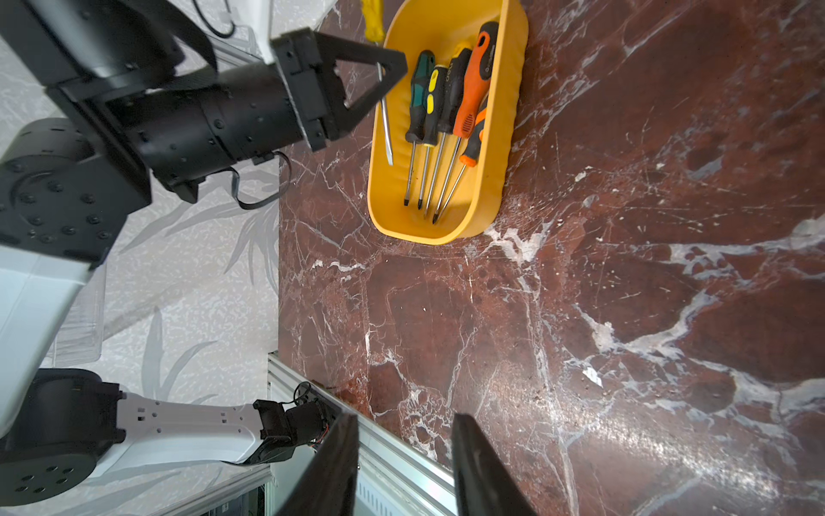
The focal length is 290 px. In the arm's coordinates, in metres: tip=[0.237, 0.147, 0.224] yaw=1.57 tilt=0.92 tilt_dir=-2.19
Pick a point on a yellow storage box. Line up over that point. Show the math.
Yellow storage box: at (491, 196)
Spot straight below the gripper: (595, 328)
Error right in the image ≈ -0.074 m
Error up in the image ≈ 0.112 m
Image right, in the arm's axes = (cos(yaw), sin(yaw)) = (cos(1.57), sin(1.57)) = (0.001, 1.000)
Image up, in the arm's axes = (-sin(yaw), cos(yaw)) = (-1.000, 0.001)
Move = error right * image right + error up * image up = -0.074 * (0.001, 1.000) + 0.112 * (-1.000, 0.001) = (-0.112, -0.074) m
New position = tip + move = (0.237, 0.147) + (-0.112, -0.074) = (0.125, 0.073) m
Distance to move = sqrt((-0.112)^2 + (-0.074)^2) = 0.134 m
Lined up already (within 0.02 m)? 0.134 >= 0.02, so no
